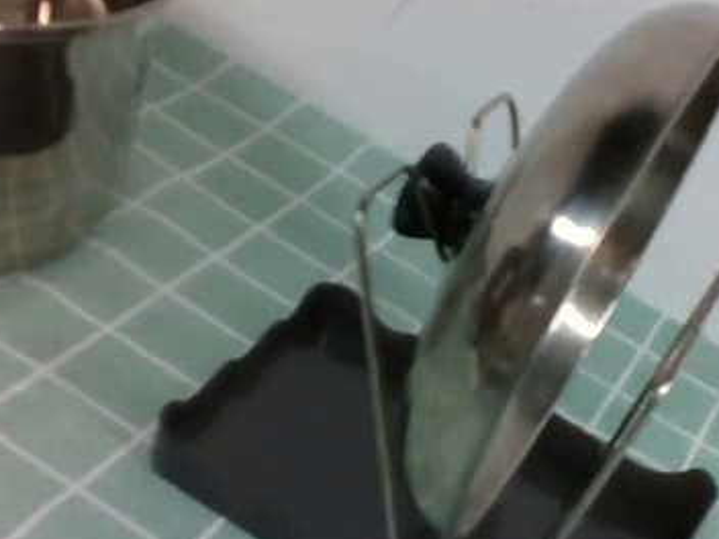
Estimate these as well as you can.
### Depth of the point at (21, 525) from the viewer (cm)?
Approximately 43.8 cm.

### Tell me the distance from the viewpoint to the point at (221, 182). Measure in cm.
Approximately 64.4 cm.

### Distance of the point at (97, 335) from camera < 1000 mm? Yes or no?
Yes.

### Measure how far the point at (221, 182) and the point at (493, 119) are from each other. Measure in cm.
Approximately 15.3 cm.

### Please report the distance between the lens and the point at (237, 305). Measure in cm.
Approximately 57.2 cm.

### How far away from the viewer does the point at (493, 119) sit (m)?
Approximately 0.684 m.

